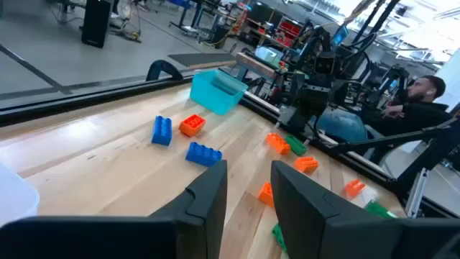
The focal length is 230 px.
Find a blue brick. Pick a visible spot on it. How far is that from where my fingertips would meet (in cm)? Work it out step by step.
Where the fingertips would meet: pixel (253, 172), depth ≈ 11.0 cm
Blue brick: pixel (162, 137), depth ≈ 41.1 cm
Ahead = object depth − fingertip depth = 41.1 − 11.0 = 30.1 cm
Right of the fingertips ≈ -13.3 cm
Down from the fingertips ≈ -0.9 cm
Total distance = √(ahead² + right² + down²) = √(30.1² + (-13.3)² + (-0.9)²) = 32.9 cm
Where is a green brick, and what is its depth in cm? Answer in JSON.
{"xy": [297, 147], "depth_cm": 62.9}
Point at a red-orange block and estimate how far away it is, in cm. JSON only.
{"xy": [190, 126], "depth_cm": 47.5}
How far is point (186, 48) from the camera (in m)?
4.83
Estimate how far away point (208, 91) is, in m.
0.61
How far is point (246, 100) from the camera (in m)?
0.79
